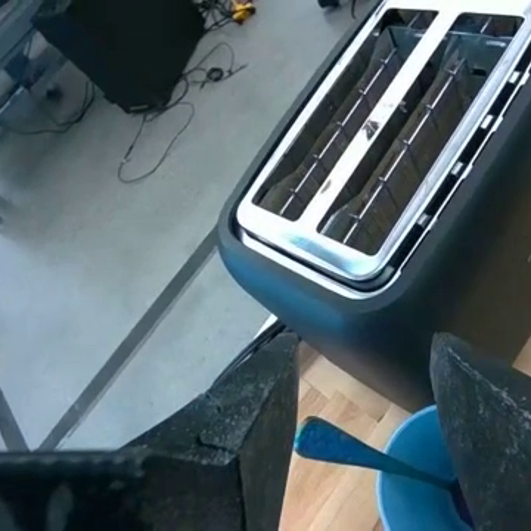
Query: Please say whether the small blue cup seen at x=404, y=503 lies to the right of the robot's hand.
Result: Yep.
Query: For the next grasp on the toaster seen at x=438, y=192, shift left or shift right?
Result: right
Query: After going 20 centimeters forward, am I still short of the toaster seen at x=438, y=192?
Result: Nope.
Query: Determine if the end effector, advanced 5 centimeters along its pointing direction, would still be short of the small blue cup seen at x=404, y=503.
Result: Yep.
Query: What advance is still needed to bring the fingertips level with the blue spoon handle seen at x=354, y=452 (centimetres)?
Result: 8.0
